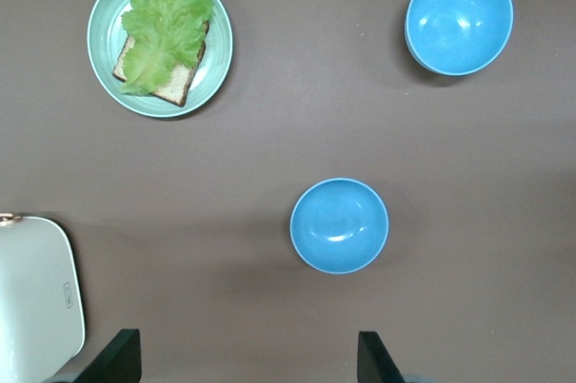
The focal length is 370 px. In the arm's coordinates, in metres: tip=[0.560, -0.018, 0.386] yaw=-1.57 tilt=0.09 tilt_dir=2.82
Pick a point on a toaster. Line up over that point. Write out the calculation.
Toaster: at (25, 309)
Where the gripper would land: (275, 195)
Error right in the picture ≈ -0.300 m
Error up in the picture ≈ -0.112 m
Picture right, in the arm's axes = (cos(yaw), sin(yaw)) = (cos(-1.57), sin(-1.57)) = (0.001, -1.000)
Picture up, in the arm's axes = (-sin(yaw), cos(yaw)) = (1.000, 0.001)
Move = error right · picture right + error up · picture up = -0.300 · (0.001, -1.000) + (-0.112) · (1.000, 0.001) = (-0.112, 0.300) m
New position = tip + move = (0.560, -0.018) + (-0.112, 0.300) = (0.448, 0.282) m
Length of the move = √((-0.112)² + 0.300²) = 0.320 m
Lined up to begin with (within 0.02 m)? 0.320 ≥ 0.02, so no
